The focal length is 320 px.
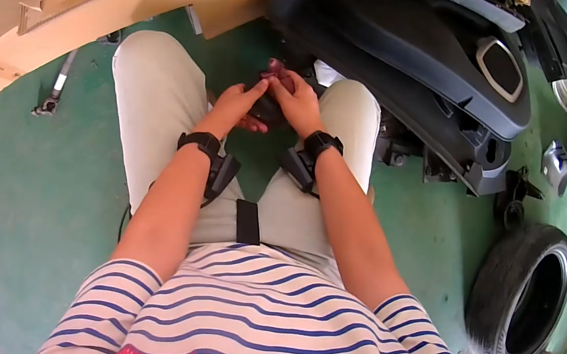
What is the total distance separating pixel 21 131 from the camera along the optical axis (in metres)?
0.75

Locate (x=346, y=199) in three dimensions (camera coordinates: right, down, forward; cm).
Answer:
(8.9, 3.0, 43.8)

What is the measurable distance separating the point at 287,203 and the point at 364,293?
19.6 centimetres

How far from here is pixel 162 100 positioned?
433 mm

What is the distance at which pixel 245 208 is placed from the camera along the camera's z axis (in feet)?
1.53

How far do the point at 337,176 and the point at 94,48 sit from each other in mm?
827

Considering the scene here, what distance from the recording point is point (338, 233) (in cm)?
42.5

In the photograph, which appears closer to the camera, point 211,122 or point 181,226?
point 181,226

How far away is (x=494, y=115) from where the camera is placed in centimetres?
70.6

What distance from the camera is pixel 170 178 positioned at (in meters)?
0.36

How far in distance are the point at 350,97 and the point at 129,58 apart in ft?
1.28

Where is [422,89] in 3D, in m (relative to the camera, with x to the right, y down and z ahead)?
(0.379, -0.234, 0.764)

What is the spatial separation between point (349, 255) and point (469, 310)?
1.03 m

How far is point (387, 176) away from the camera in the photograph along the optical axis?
3.039 feet

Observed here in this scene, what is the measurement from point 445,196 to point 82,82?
1.25 metres

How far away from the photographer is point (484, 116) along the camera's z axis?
71.7 cm

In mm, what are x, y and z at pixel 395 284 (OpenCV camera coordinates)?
(134, 118, 335)

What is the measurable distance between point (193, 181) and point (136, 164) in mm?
125

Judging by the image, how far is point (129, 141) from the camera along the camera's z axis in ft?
1.44
